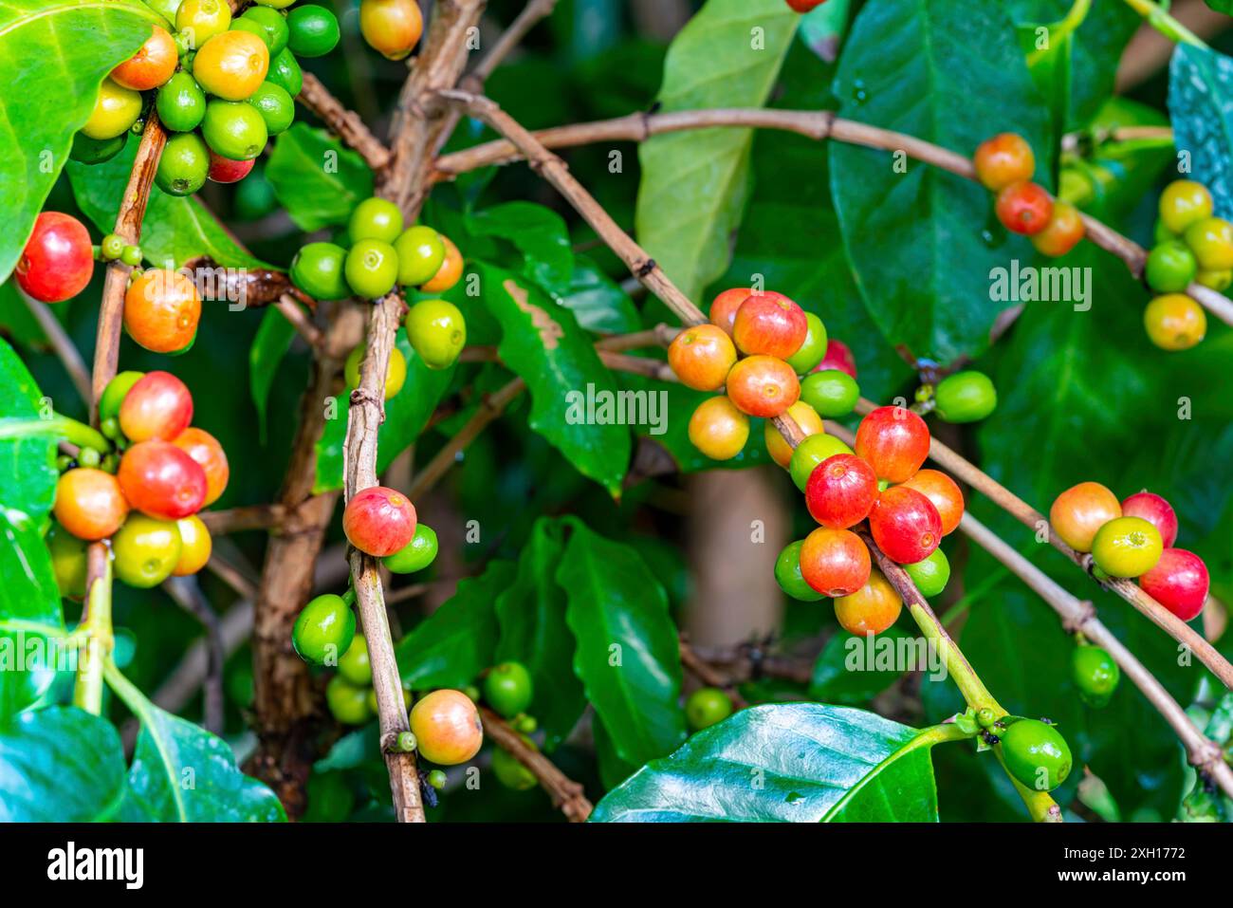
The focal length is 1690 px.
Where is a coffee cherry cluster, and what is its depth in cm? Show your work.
Location: (876, 504)
Opposite edges: (845, 627), (899, 407)
Size in pixels = sqrt((899 - 845)**2 + (627 - 407)**2) = 227 px
Actual size ~ 4.1 cm
Distance = focal length * actual size / size in pixels = 1690 * 4.1 / 227 = 30.5 cm
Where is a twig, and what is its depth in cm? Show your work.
Location: (782, 422)
Opposite edges: (456, 91), (1058, 817)
Size in pixels = sqrt((1058 - 456)**2 + (817 - 91)**2) = 943 px
Actual size ~ 19.2 cm
Distance = focal length * actual size / size in pixels = 1690 * 19.2 / 943 = 34.4 cm
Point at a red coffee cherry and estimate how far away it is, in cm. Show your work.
Location: (56, 258)
Opposite edges: (44, 301), (68, 214)
Size in pixels = sqrt((68 - 44)**2 + (301 - 214)**2) = 90 px
Actual size ~ 1.6 cm
Distance = focal length * actual size / size in pixels = 1690 * 1.6 / 90 = 30.0 cm
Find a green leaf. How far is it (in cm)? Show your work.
Location: (785, 772)
Opposite edges: (596, 805), (929, 760)
Size in pixels = sqrt((929 - 596)**2 + (805 - 760)**2) = 336 px
Actual size ~ 6.2 cm
Distance = focal length * actual size / size in pixels = 1690 * 6.2 / 336 = 31.2 cm
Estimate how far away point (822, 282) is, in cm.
45.5
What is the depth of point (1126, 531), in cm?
32.5
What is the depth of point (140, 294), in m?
0.302
